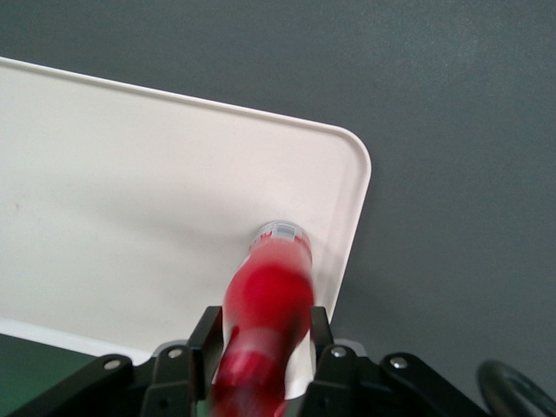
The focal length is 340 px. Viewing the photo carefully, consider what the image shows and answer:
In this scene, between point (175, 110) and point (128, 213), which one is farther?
point (128, 213)

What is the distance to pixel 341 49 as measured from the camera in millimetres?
248

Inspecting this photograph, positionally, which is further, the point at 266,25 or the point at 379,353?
the point at 379,353

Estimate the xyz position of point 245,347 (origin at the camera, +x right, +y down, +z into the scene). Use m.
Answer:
(-0.013, 0.049, 0.117)

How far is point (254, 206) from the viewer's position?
0.278 metres

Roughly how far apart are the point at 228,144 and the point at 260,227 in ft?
0.238

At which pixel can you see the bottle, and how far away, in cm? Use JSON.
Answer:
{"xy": [269, 295], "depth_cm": 14.5}

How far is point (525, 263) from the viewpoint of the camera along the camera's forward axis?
0.278 metres

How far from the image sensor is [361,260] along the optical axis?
286 millimetres

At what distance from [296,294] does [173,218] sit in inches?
6.68

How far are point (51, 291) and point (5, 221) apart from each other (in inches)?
2.95

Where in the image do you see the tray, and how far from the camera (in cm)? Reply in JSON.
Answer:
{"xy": [130, 200], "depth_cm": 28.5}

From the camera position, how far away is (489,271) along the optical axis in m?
0.282

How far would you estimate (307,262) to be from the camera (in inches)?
8.01

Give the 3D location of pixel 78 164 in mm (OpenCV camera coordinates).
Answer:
(-172, -38, 282)

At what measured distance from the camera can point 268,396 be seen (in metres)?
0.107

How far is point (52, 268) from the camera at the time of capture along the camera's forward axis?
306mm

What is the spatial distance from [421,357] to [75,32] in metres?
0.400

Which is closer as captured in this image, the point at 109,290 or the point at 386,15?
the point at 386,15
